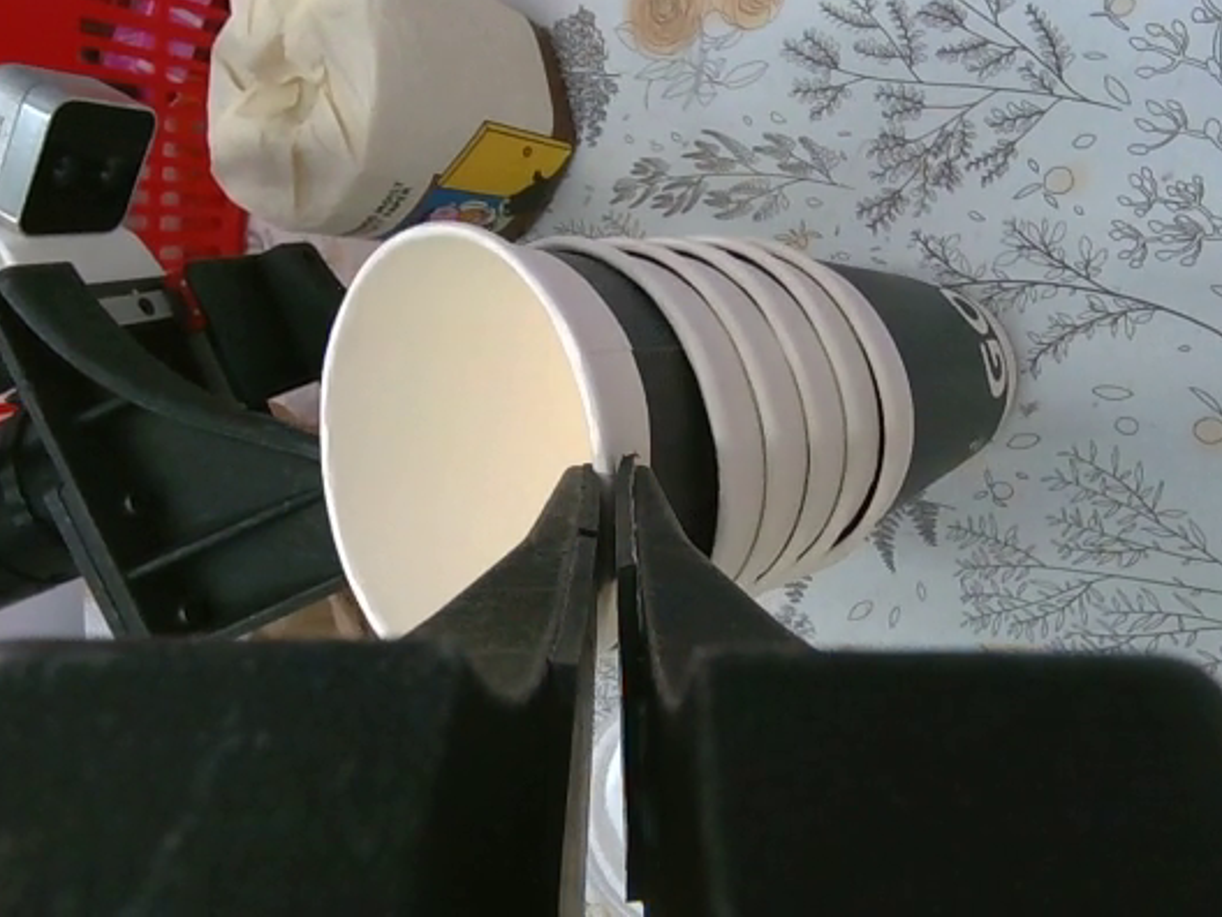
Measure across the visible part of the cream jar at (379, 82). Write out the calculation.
Physical span ≈ 14.8 cm
Edges: (209, 82), (561, 82)
Apparent span = 561 - 209 = 352 px
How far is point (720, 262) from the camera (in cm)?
19.4
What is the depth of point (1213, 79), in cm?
26.4
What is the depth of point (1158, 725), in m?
0.032
